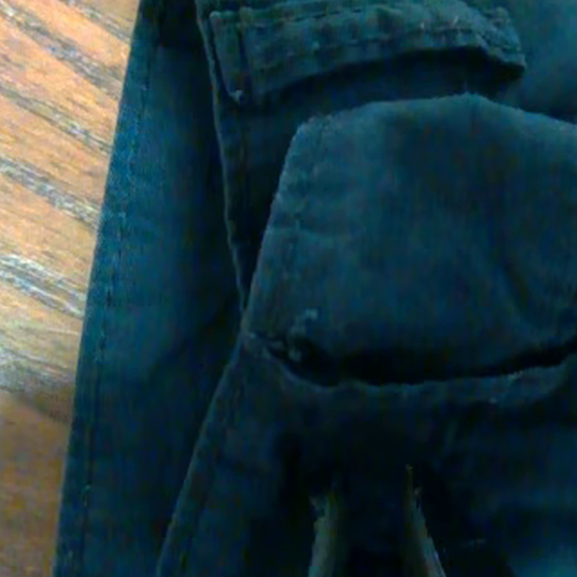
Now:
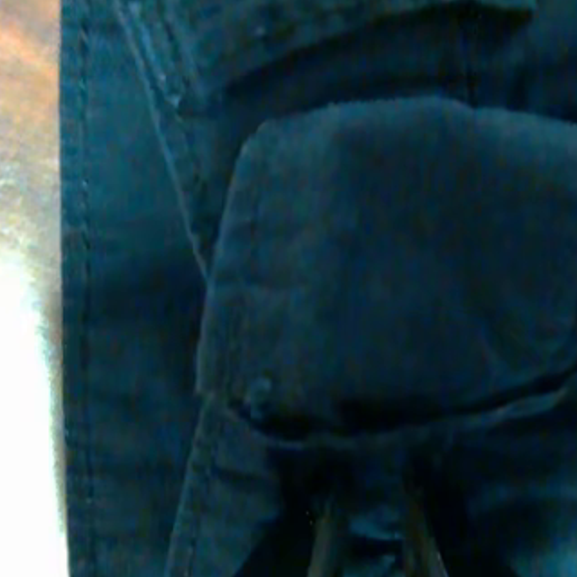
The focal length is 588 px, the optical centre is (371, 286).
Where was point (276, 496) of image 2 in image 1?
moved
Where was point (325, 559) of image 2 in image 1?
on the gripper
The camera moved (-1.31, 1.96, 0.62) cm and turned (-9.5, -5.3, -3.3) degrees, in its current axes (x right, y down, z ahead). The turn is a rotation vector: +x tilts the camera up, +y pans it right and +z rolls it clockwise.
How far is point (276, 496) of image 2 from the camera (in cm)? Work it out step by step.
Match in image 1: it moved, so can't triangulate
Estimated depth ≈ 8.8 cm
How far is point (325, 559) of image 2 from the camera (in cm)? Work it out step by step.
Match in image 1: it moves with the camera, so can't triangulate
Estimated depth ≈ 6.9 cm
